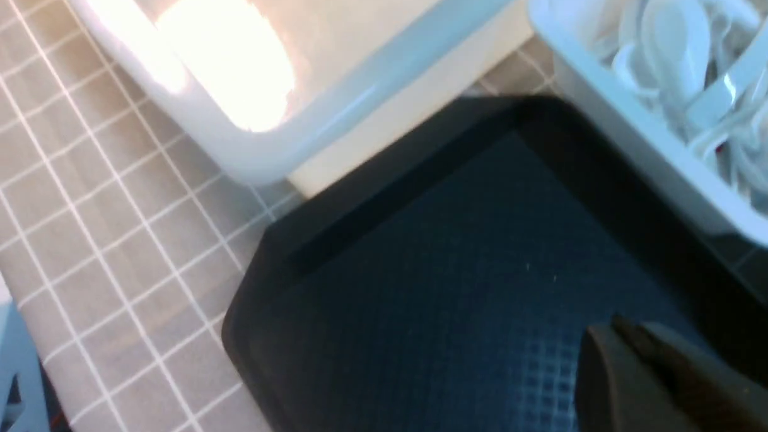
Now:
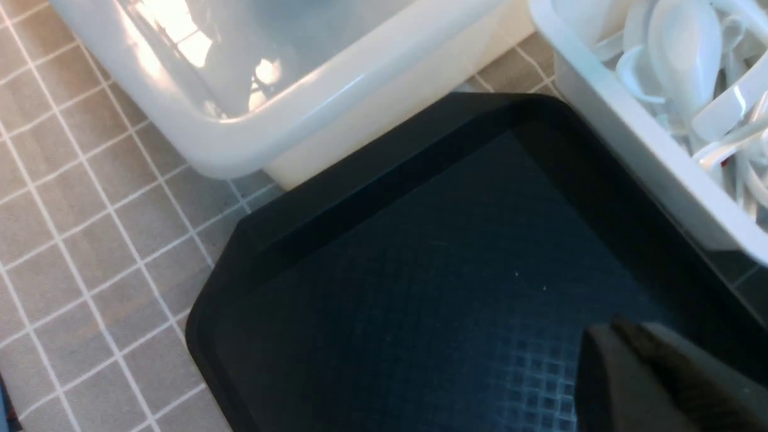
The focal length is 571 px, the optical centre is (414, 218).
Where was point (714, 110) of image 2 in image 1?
[706, 99]
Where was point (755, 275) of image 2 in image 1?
[753, 257]
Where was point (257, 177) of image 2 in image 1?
[281, 186]
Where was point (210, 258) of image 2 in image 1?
[241, 265]
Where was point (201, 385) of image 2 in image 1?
[238, 384]
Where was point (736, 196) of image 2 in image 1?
[730, 181]
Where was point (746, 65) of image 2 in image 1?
[734, 55]
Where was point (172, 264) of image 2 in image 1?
[205, 272]
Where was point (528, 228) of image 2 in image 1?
[538, 222]
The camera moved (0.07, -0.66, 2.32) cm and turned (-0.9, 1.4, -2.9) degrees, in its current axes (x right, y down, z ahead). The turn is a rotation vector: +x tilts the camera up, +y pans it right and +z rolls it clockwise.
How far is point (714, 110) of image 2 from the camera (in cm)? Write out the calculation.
In image 1: (706, 99)
Lens distortion: small
With the camera's turn undone = (706, 99) rotated by (0.9, -1.4, 2.9) degrees = (695, 106)
Shift in x = 695 - 714 = -19 px
Pixels from centre = 695 - 414 = 281 px
Depth = (focal length × move right - pixels from centre × move ahead) / shift = (571 × 0.07 - 281 × 2.32) / (-19) = (39.97 - 651.92) / (-19) = -611.95 / (-19) = 32.2 cm
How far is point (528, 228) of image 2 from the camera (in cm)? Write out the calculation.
In image 1: (538, 222)
Lens distortion: small
With the camera's turn undone = (538, 222) rotated by (0.9, -1.4, 2.9) degrees = (523, 219)
Shift in y = 219 - 228 = -9 px, too small to triangulate
Estimated depth ≈ 38.9 cm
